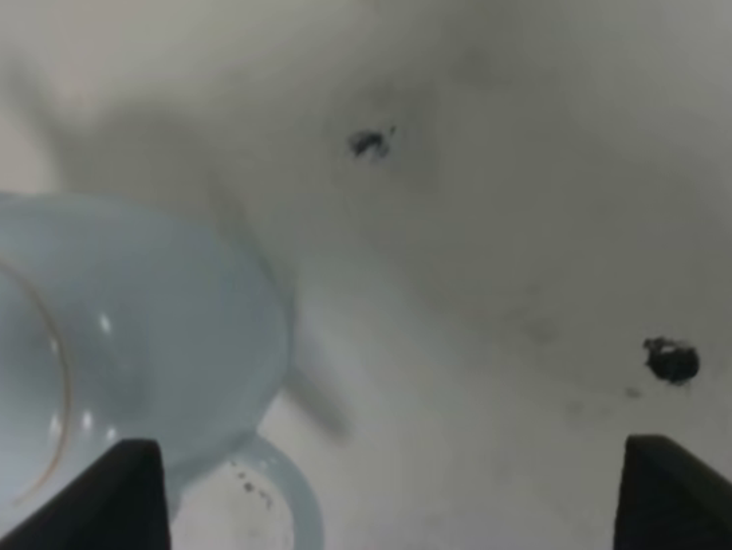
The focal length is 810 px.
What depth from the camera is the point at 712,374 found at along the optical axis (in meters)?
0.165

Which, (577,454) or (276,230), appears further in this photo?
(276,230)

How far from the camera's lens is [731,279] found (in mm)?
162

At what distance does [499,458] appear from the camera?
188mm

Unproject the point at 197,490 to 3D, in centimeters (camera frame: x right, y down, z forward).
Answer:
(-4.7, 6.0, 23.0)

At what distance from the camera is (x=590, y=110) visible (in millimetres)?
172

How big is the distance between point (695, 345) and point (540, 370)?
33 millimetres

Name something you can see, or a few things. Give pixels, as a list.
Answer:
- blue porcelain teapot [125,337]

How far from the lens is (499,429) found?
0.615 ft

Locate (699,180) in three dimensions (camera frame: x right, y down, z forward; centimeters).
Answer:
(6.7, -1.9, 16.3)

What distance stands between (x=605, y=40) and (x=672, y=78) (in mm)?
16

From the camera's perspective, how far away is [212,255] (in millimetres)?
216

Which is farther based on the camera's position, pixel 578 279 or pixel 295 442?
pixel 295 442

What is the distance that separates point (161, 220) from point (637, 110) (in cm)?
12.4

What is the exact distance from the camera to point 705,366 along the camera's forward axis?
166 millimetres

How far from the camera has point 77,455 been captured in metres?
0.149

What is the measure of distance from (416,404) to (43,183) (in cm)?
13.5
